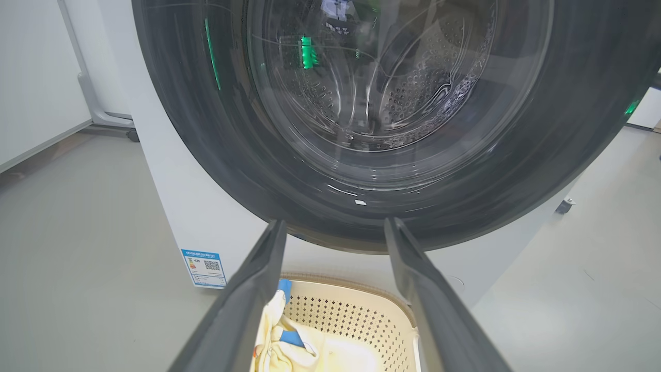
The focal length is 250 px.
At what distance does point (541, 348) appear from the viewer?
1.709ft

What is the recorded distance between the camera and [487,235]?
1.318 feet

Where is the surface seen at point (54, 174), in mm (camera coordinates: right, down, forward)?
(-888, -94, 767)

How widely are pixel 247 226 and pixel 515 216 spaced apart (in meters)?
0.371

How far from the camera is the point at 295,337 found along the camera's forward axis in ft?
1.150

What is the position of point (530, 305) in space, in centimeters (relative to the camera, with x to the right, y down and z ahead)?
(48.6, 25.0, 60.7)

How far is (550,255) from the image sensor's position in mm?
764

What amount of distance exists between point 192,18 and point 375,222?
30.0cm

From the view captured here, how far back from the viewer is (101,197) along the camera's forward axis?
28.14 inches

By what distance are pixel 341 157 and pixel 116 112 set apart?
43.05 inches

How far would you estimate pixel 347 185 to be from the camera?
0.345 meters

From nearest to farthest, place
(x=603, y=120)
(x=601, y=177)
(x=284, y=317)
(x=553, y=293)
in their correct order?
(x=603, y=120) → (x=284, y=317) → (x=553, y=293) → (x=601, y=177)

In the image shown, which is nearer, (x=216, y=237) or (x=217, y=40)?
(x=217, y=40)

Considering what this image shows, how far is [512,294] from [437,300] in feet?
2.395

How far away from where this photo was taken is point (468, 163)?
12.11 inches

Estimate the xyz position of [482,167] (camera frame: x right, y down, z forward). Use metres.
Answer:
(0.180, -0.043, 0.301)

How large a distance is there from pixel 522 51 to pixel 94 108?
4.303ft

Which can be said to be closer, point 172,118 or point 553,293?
point 172,118

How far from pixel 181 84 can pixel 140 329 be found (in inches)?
17.68

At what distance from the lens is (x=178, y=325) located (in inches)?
18.35

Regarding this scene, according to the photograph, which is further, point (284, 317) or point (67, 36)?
point (67, 36)

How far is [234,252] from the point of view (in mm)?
431

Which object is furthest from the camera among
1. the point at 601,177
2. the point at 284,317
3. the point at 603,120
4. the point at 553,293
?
the point at 601,177
